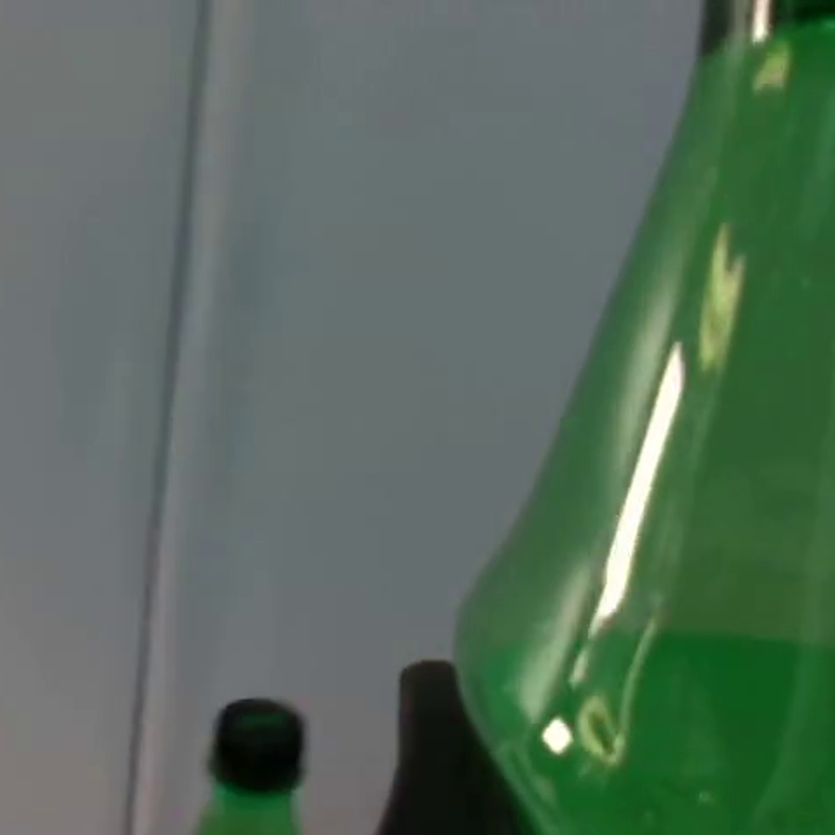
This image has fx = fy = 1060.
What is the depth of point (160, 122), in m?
0.45
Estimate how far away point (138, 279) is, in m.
0.47
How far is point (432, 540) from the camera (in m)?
0.45
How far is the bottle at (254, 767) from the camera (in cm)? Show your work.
Physical size ≈ 2.9 cm
Endpoints: (211, 765), (302, 771)
Apparent size = √((302 - 211)² + (771 - 765)²) = 91 px
Distance = focal length × physical size / apparent size = 1060 × 2.9 / 91 = 33.8 cm
